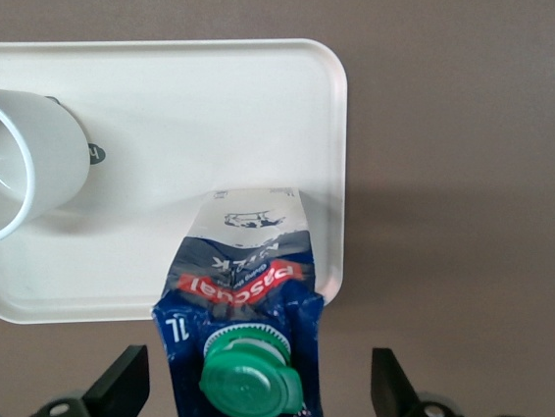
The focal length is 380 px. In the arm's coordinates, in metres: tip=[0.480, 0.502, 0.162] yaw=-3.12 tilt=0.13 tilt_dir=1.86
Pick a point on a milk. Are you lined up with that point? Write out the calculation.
Milk: at (245, 361)
Where the gripper would land: (263, 357)
Offset right in the image ≈ -0.005 m
Offset up in the image ≈ 0.023 m
Image right, in the arm's axes = (cos(yaw), sin(yaw)) = (cos(-3.12), sin(-3.12)) = (-1.000, -0.022)
Image up, in the arm's axes = (-sin(yaw), cos(yaw)) = (0.022, -1.000)
Move = offset right × image right + offset up × image up = -0.005 × (-1.000, -0.022) + 0.023 × (0.022, -1.000) = (0.006, -0.023) m
New position = tip + move = (0.480, 0.502) + (0.006, -0.023) = (0.486, 0.479) m
Distance to move = √(0.006² + (-0.023)²) = 0.024 m
Lined up (within 0.02 m)? 0.024 ≥ 0.02, so no
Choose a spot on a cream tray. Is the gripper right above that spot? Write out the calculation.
Cream tray: at (218, 100)
Where the gripper would land: (263, 357)
Offset right in the image ≈ -0.035 m
Offset up in the image ≈ 0.116 m
Image right, in the arm's axes = (cos(yaw), sin(yaw)) = (cos(-3.12), sin(-3.12)) = (-1.000, -0.022)
Image up, in the arm's axes = (-sin(yaw), cos(yaw)) = (0.022, -1.000)
Move = offset right × image right + offset up × image up = -0.035 × (-1.000, -0.022) + 0.116 × (0.022, -1.000) = (0.038, -0.115) m
New position = tip + move = (0.480, 0.502) + (0.038, -0.115) = (0.518, 0.387) m
Distance to move = √(0.038² + (-0.115)²) = 0.121 m
Lined up (within 0.02 m)? 0.121 ≥ 0.02, so no
